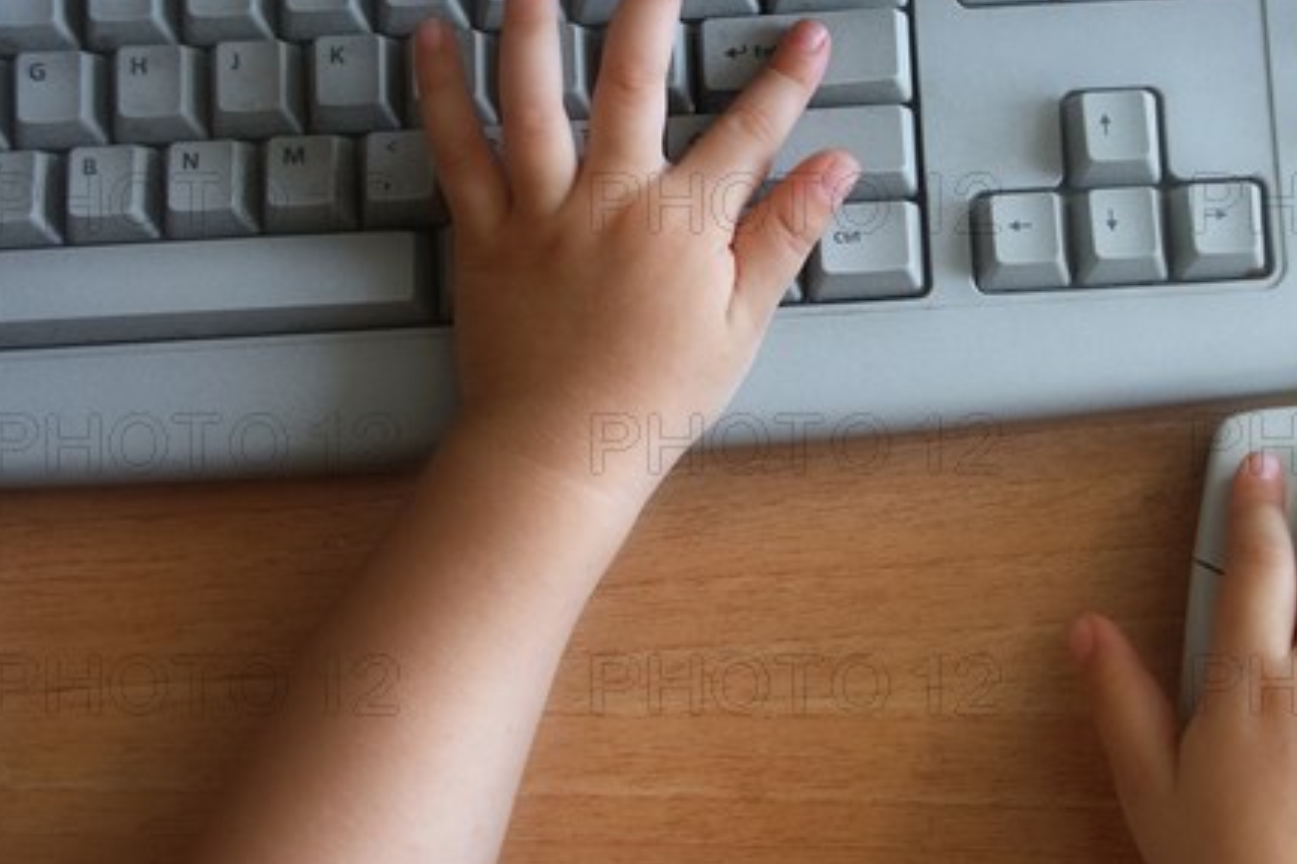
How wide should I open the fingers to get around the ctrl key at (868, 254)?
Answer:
24 millimeters
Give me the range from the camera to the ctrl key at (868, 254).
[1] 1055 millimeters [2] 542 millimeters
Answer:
2
